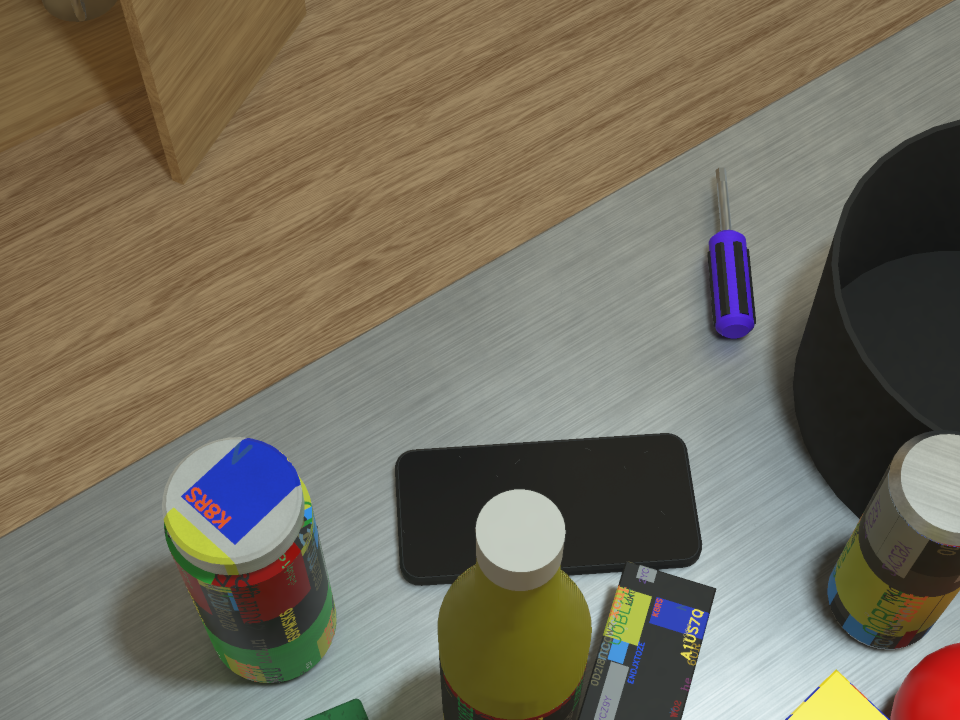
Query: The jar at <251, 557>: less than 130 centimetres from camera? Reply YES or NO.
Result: YES
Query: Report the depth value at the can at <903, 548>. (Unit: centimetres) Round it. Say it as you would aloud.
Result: Sixty-three centimetres
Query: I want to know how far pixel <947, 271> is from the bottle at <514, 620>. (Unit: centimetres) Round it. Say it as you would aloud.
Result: Forty-one centimetres
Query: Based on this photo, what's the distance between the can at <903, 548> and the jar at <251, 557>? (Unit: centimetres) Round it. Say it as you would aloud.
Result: Twenty-seven centimetres
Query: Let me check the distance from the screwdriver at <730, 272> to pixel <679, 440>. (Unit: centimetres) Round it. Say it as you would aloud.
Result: Ten centimetres
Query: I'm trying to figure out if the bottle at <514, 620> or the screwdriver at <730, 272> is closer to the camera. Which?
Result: The bottle
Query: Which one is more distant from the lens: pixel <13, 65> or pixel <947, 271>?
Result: Pixel <13, 65>
